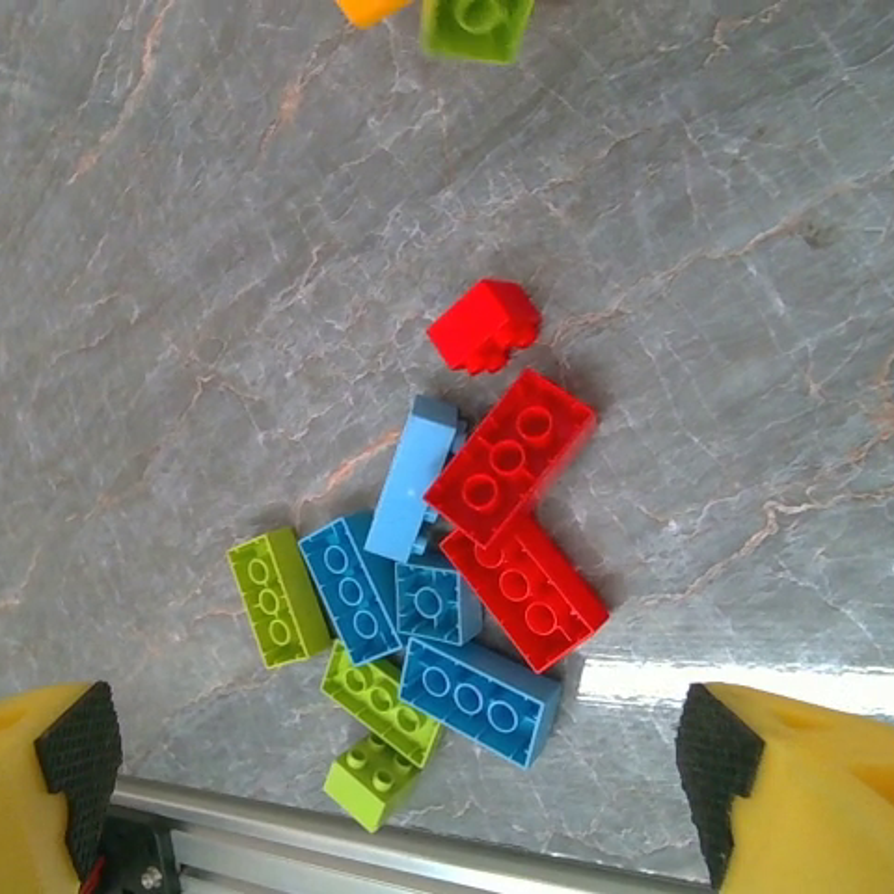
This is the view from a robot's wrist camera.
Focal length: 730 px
Question: Someone faces the lens and wants the blue lego at [479, 693]. Starting from the lime green brick at [267, 567], which way should they reach, their right or left?
Answer: Left

Question: Pick the item nearer the photo's left edge: the lime green brick at [267, 567] or the blue lego at [479, 693]?
Answer: The lime green brick

